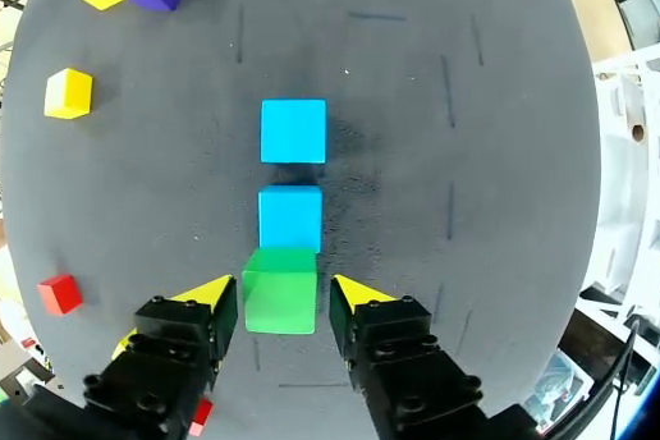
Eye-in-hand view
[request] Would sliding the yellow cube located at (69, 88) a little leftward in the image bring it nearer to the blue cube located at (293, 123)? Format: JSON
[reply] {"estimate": "no"}
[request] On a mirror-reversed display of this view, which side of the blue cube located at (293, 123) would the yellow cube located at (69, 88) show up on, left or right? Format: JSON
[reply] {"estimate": "right"}
